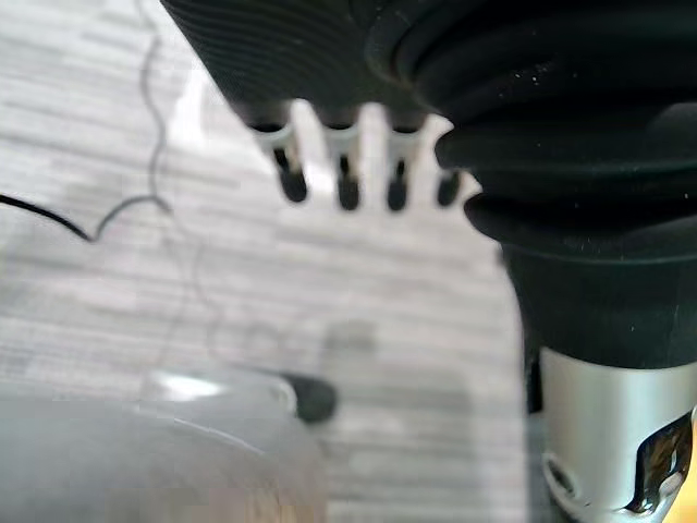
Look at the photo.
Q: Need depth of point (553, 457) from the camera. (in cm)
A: 8 cm
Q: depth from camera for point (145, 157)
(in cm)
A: 57 cm
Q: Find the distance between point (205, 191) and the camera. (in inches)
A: 23 in
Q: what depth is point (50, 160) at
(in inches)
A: 21 in
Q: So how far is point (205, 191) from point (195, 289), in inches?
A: 7 in
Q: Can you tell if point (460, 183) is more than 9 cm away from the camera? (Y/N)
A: Y
